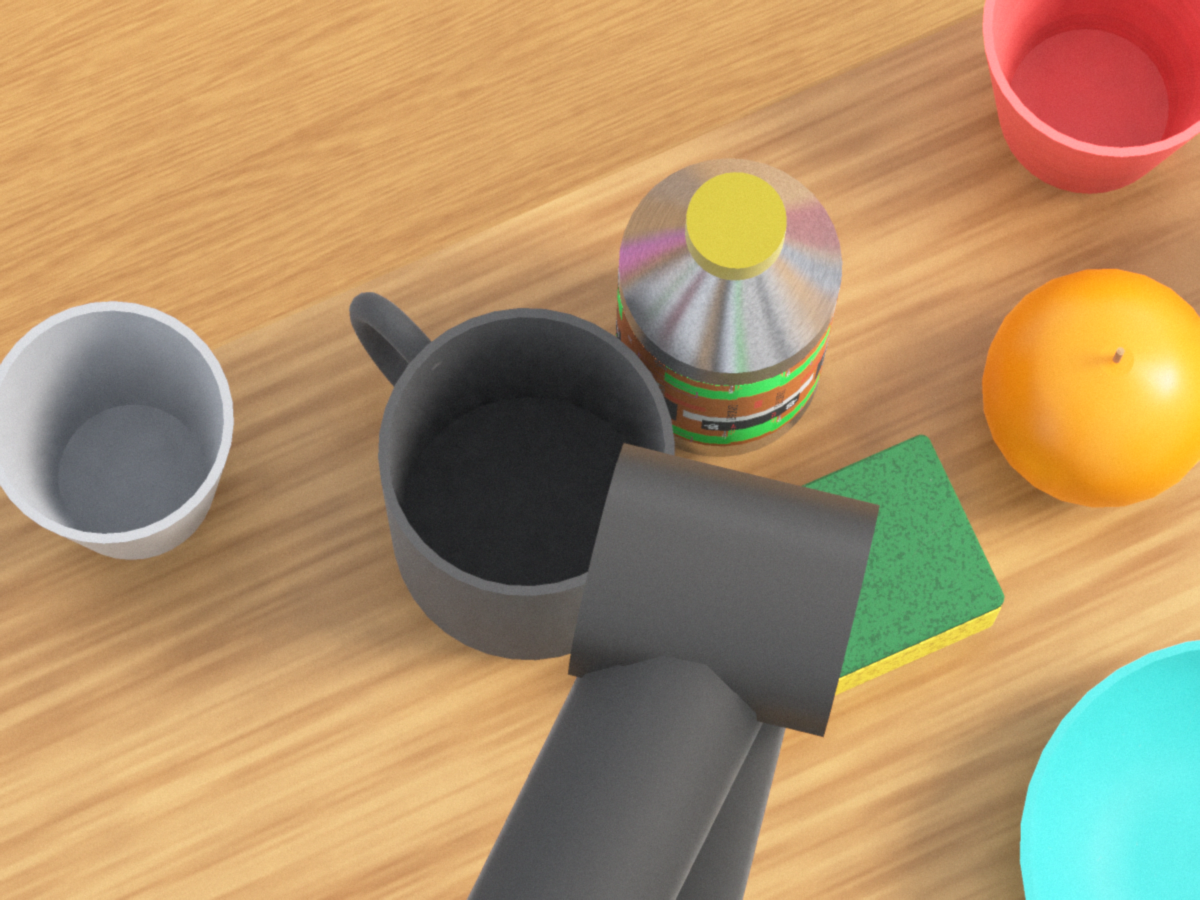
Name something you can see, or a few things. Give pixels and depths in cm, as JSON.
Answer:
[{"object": "mug", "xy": [504, 464], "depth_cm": 139.5}, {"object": "cup", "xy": [114, 428], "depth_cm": 139.7}]

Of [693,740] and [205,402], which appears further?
[205,402]

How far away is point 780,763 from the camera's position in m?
1.38

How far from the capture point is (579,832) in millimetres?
980

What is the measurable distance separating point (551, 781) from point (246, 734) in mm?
403

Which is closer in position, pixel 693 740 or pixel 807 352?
pixel 693 740

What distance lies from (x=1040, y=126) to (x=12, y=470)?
1.130 feet

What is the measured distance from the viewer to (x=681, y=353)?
1.29 m

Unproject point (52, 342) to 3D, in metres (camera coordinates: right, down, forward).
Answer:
(-0.174, -0.034, 1.338)

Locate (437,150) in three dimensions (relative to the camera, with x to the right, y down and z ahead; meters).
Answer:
(-0.087, -0.161, 2.259)

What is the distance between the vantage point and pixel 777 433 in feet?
4.57

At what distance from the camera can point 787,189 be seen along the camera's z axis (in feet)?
4.26

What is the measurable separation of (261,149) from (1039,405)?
3.227 ft

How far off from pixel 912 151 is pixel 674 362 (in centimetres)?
16.7

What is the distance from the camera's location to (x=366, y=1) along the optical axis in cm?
227.9

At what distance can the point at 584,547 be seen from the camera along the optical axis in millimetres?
1389

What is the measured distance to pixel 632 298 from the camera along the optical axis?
1.30 m

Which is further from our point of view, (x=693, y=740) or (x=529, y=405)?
(x=529, y=405)
